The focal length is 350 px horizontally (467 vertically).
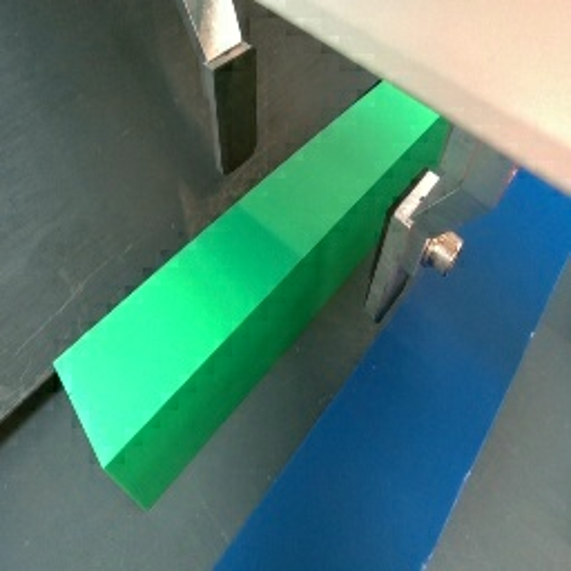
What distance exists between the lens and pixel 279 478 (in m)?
0.094

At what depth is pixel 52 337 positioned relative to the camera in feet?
0.464

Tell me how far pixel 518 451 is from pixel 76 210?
19.1cm

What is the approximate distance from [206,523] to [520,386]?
0.131m

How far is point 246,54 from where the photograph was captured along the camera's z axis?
0.429 ft

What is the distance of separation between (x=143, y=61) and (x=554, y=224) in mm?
184

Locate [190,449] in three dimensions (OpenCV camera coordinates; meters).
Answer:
(-0.033, 0.045, 0.129)

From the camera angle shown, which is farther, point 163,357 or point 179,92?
point 179,92

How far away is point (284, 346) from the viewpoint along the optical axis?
153 millimetres

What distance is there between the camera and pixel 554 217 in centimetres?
13.6

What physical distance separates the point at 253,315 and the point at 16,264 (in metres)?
0.096

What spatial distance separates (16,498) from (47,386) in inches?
1.35

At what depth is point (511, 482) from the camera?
0.411 ft

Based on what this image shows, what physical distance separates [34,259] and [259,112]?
123mm

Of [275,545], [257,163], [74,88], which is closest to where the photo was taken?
[275,545]

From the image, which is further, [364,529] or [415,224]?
[415,224]

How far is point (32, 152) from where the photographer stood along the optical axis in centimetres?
13.9

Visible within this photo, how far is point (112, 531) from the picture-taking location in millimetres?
122

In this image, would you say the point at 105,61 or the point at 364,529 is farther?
the point at 105,61

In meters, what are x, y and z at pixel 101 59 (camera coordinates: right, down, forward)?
(-0.079, -0.076, 0.153)

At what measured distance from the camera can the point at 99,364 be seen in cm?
11.3

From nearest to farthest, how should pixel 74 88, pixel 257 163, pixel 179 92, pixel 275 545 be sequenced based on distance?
pixel 275 545, pixel 74 88, pixel 179 92, pixel 257 163

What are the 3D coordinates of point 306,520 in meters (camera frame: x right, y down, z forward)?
(0.007, 0.044, 0.088)
